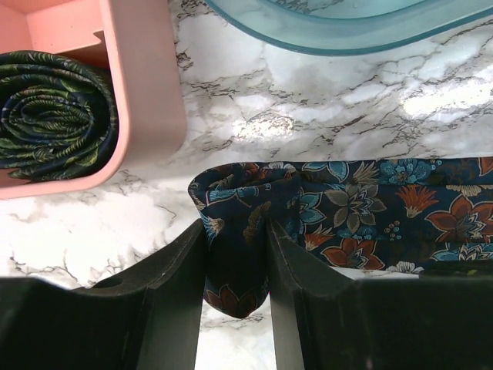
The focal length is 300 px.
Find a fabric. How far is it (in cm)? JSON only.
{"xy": [58, 123], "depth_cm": 17.0}
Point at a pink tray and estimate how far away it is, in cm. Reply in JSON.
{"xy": [120, 35], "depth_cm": 12.1}
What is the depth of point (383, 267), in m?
0.184
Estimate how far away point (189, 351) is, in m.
0.101
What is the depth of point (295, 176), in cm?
15.9
